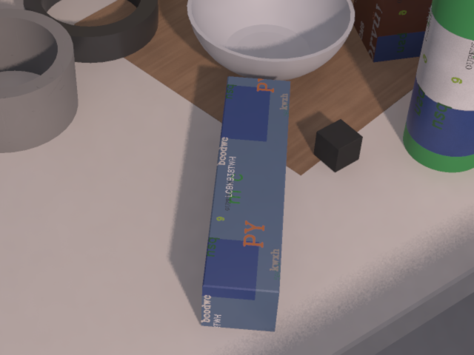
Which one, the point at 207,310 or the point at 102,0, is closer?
the point at 207,310

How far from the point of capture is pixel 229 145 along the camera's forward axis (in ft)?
2.10

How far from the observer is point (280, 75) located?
2.331 ft

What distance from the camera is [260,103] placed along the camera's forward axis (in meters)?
0.67

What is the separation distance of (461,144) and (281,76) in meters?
0.13

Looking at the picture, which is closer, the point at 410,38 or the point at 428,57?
the point at 428,57

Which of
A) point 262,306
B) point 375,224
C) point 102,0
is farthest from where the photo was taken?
point 102,0

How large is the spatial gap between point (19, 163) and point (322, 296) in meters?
0.22

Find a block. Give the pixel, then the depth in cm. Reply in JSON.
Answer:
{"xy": [338, 145], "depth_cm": 66.7}

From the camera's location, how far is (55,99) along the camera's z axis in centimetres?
67.2

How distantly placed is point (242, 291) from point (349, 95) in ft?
0.75

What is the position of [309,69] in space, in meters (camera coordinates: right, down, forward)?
(0.051, -0.076, 0.715)

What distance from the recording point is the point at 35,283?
0.60 meters

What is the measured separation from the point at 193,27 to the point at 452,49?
19.2 centimetres

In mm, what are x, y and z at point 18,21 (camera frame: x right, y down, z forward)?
(-152, -109, 708)

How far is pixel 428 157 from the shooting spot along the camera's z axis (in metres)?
0.68

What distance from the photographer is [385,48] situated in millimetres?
757

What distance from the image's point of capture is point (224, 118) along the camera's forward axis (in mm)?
657
